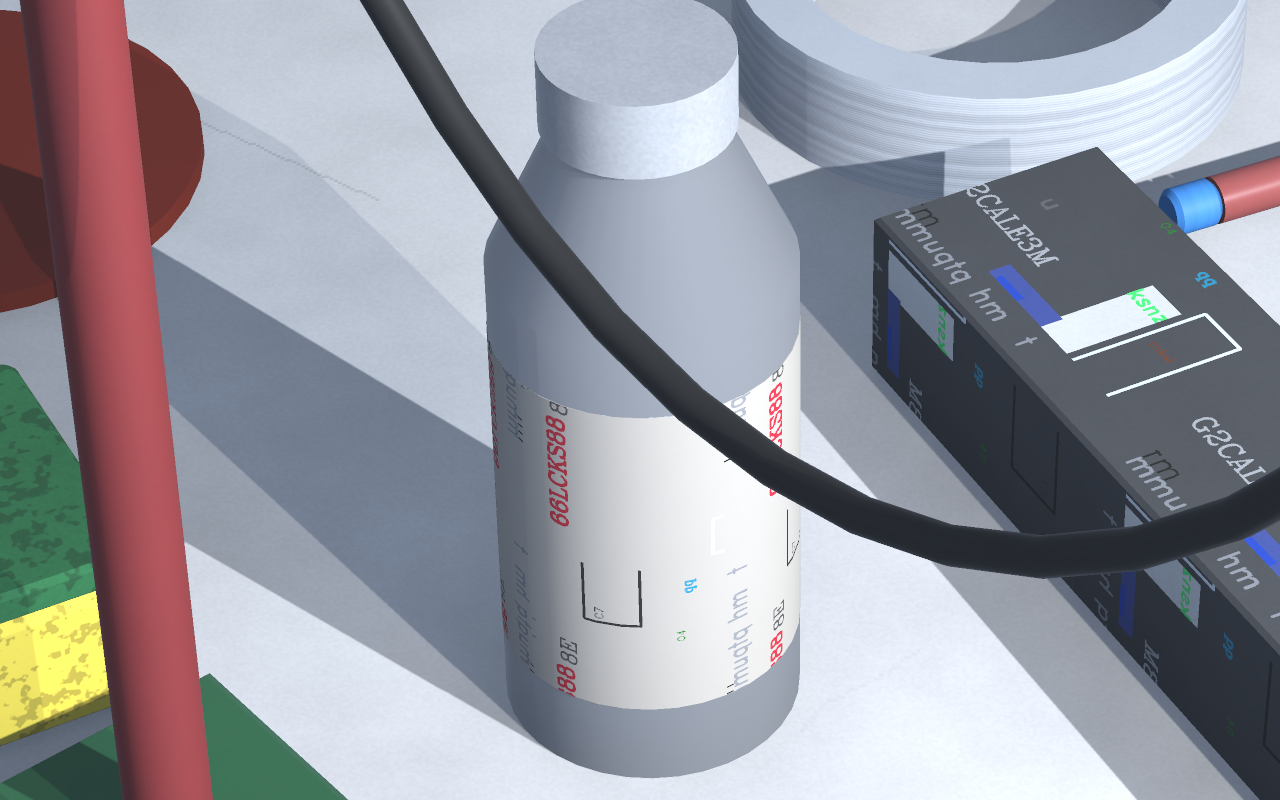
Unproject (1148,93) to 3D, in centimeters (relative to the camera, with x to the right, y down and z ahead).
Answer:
(9.4, -5.7, 83.8)

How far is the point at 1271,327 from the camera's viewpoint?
0.759m

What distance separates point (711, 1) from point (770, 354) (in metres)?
0.226

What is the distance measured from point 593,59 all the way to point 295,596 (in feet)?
0.453

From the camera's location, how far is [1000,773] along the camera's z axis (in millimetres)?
726

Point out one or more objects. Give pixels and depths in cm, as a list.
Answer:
- bottle [591,461]: 68.7 cm

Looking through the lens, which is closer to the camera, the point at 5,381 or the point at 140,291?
the point at 140,291

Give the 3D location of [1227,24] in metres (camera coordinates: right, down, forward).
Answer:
(0.110, -0.070, 0.849)

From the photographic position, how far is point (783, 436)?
69.8cm

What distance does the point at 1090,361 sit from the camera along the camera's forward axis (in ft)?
2.470

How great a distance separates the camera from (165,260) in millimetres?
836

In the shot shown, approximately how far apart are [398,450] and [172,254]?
0.073m

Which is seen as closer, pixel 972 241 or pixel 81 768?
pixel 81 768

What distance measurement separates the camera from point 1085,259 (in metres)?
0.775

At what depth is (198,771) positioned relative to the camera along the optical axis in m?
0.684

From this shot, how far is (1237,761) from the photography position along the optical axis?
2.367 ft

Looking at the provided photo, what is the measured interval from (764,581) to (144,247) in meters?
0.133
